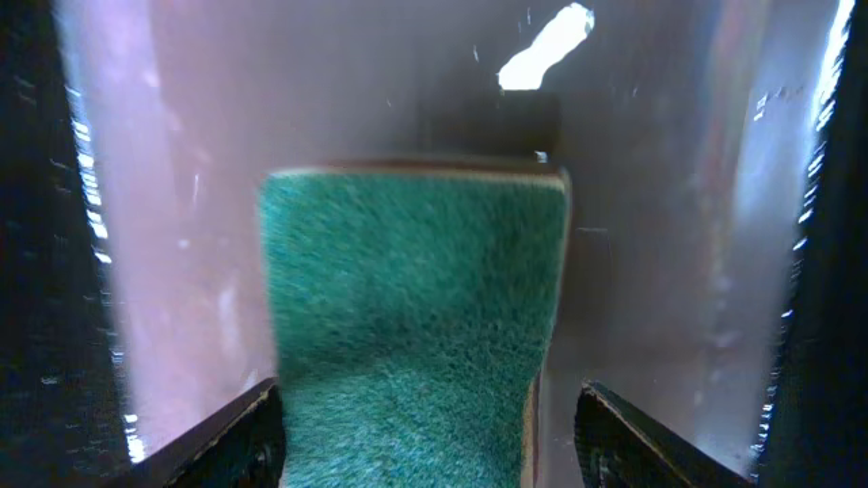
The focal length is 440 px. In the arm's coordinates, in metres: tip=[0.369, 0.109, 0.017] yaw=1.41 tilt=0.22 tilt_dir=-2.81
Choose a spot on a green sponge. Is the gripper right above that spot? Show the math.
Green sponge: at (414, 255)
Spot straight below the gripper: (429, 403)
Offset right in the image ≈ -0.002 m
Offset up in the image ≈ 0.035 m
Image right, in the arm's axes = (cos(yaw), sin(yaw)) = (cos(1.41), sin(1.41)) = (0.160, 0.987)
Image up, in the arm's axes = (-sin(yaw), cos(yaw)) = (-0.987, 0.160)
Move = offset right × image right + offset up × image up = -0.002 × (0.160, 0.987) + 0.035 × (-0.987, 0.160) = (-0.035, 0.004) m
New position = tip + move = (0.369, 0.109) + (-0.035, 0.004) = (0.334, 0.113) m
Length of the move = √((-0.035)² + 0.004²) = 0.035 m
Lined up (within 0.02 m)? 0.035 ≥ 0.02, so no
